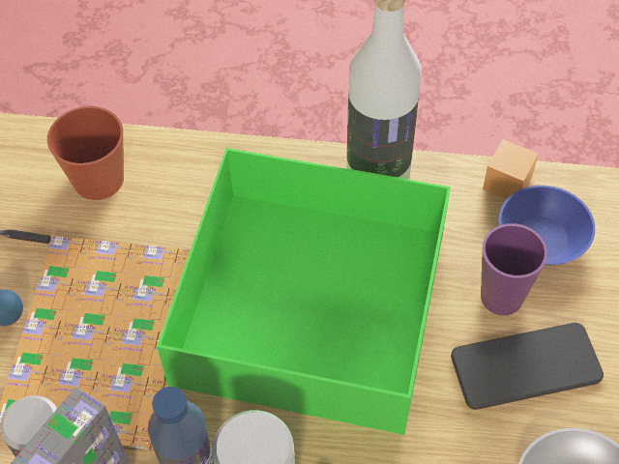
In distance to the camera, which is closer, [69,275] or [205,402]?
[205,402]

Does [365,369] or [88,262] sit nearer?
[365,369]

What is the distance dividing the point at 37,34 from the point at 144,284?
163.1cm

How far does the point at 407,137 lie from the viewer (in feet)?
3.76

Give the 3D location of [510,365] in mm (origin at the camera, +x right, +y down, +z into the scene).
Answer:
(211, 141, 1097)

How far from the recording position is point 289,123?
243.7cm

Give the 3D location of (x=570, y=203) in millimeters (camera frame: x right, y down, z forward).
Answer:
(299, -33, 1194)

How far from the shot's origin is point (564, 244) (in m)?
1.19

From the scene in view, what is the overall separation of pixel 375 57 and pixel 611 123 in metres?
1.51

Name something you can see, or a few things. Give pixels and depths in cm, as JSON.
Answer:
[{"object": "book", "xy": [99, 330], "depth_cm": 112.6}, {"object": "cup", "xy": [514, 259], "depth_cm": 113.0}]

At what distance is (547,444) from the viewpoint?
103.8 centimetres

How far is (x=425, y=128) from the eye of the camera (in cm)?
242.3

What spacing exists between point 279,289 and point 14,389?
300mm

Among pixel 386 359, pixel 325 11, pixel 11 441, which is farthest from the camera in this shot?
pixel 325 11

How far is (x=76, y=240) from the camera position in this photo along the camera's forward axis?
1.19 meters

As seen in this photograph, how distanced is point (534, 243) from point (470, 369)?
0.15 metres

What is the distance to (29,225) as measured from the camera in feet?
3.99

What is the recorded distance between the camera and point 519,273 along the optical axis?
44.83 inches
